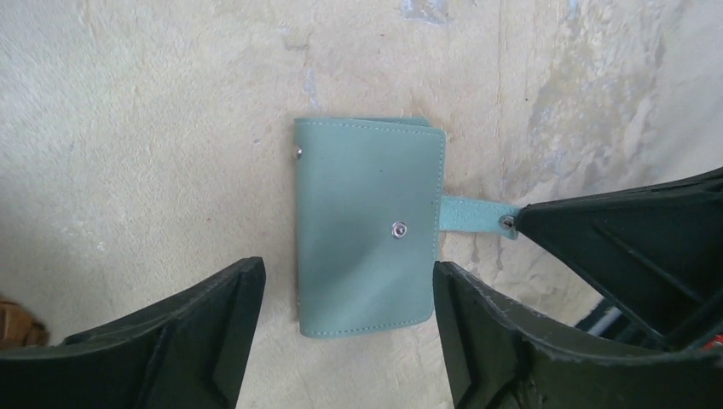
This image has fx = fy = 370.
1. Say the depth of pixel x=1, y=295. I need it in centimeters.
14.1
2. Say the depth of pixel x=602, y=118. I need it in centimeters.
26.3
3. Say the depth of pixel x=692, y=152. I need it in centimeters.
31.2
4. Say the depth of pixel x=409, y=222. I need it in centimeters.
19.2
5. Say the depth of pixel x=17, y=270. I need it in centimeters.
14.2
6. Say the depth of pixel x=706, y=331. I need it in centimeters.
14.1
